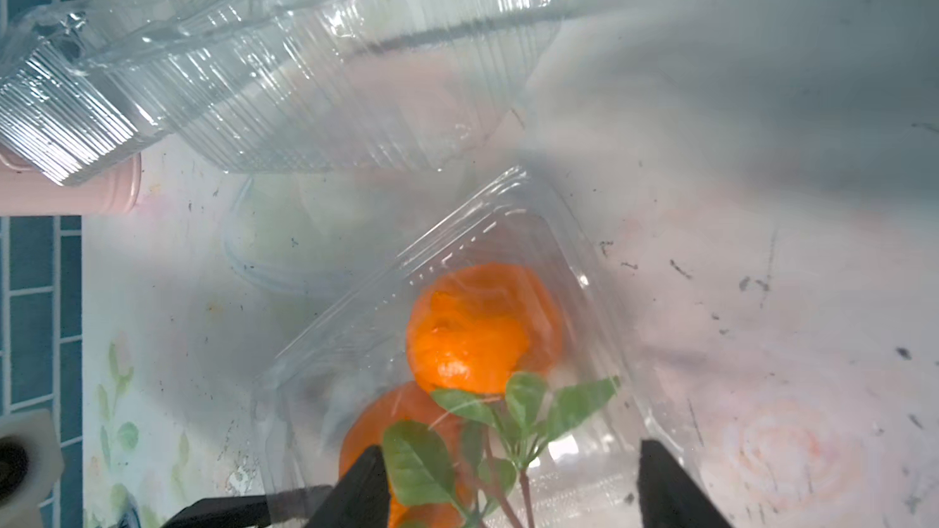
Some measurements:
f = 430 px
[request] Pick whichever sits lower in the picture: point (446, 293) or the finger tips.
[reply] the finger tips
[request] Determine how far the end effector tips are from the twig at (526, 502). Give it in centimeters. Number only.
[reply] 12.3
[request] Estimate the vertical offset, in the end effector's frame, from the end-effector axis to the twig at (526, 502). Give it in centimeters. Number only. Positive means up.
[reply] -10.8
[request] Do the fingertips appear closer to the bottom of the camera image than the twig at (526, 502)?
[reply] no
